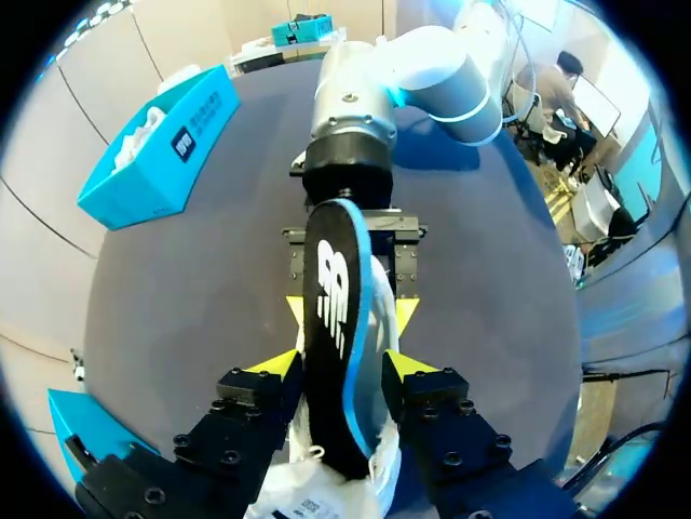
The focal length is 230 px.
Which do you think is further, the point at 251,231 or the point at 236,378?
the point at 251,231

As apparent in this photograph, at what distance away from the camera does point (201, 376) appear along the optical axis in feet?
0.718

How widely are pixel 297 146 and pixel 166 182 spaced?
0.756 ft

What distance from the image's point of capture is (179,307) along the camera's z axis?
0.834 ft

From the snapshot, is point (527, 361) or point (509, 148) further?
point (509, 148)

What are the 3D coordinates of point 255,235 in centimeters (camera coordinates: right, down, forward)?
(-11.7, -3.9, 28.5)

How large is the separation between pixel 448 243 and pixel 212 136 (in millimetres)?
487

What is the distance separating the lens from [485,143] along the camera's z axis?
23.8 cm

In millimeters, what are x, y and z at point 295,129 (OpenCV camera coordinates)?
(-91, -255, 369)

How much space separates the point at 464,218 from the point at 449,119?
13.3cm

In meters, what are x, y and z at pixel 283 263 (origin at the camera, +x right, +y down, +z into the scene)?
(-0.072, -0.002, 0.267)

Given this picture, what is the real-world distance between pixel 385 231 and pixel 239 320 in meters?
0.192

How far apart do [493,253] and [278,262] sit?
0.907 feet

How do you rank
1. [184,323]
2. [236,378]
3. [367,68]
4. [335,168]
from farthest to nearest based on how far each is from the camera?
[184,323]
[367,68]
[335,168]
[236,378]

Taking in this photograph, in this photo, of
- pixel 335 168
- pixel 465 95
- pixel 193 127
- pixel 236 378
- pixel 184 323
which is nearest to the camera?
pixel 236 378

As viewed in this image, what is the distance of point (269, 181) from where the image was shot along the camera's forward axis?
0.320 m

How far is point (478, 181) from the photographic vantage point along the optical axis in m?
0.298

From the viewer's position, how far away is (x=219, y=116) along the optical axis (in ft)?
1.238

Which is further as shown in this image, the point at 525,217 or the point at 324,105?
the point at 525,217

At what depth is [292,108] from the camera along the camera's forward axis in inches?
15.91

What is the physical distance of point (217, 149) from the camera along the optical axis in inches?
14.68

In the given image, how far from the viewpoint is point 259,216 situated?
0.296 metres

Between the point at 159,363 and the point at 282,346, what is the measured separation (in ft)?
0.672
